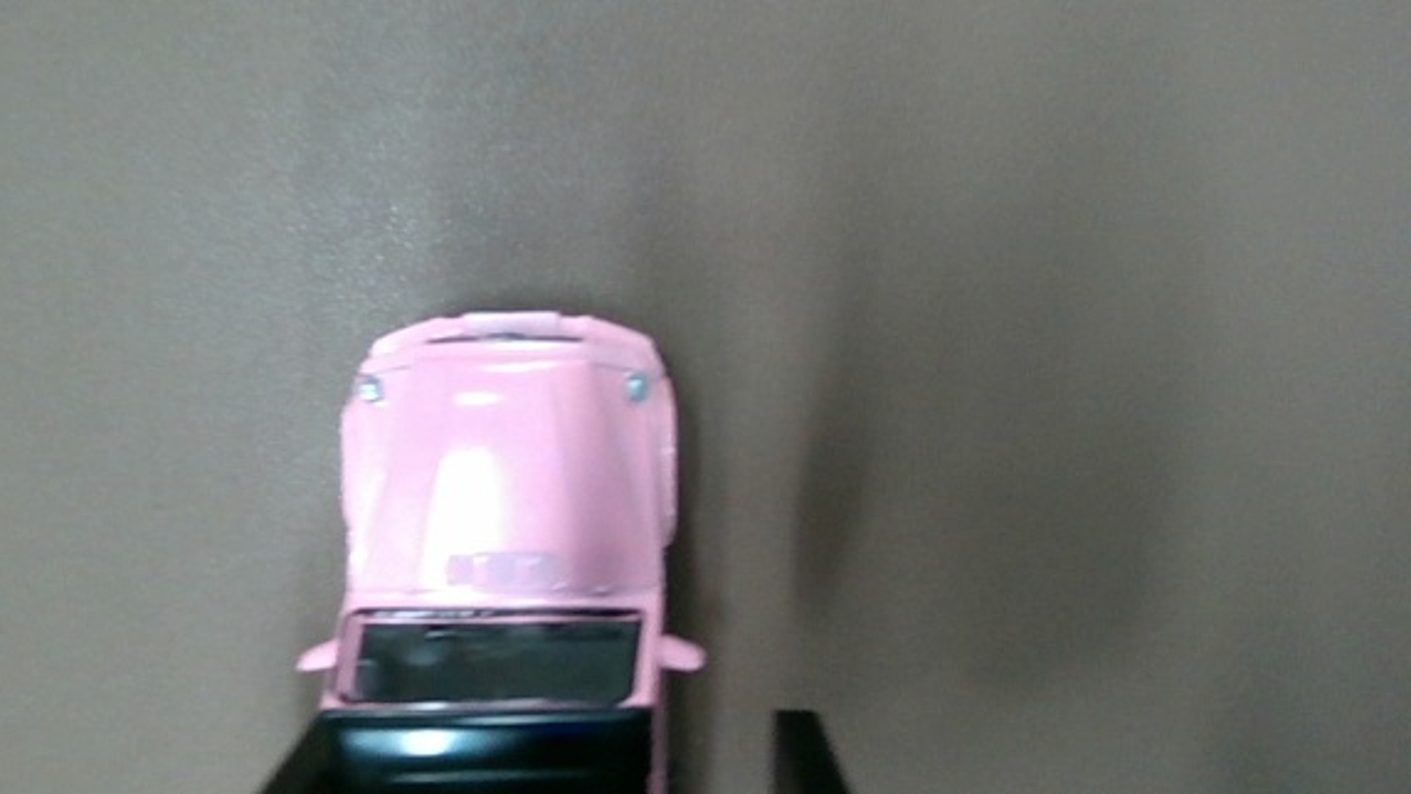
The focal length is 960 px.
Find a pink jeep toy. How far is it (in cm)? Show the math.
Location: (499, 654)
Edge pixels: (337, 637), (687, 642)
Size in the image = √((687 - 337)² + (642 - 637)²) = 350 px
Real size ≈ 5.2 cm
Depth = focal length · real size / size in the image = 960 · 5.2 / 350 = 14.3 cm
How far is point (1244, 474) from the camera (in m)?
0.168
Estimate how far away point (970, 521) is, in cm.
16.8
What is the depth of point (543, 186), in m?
0.163
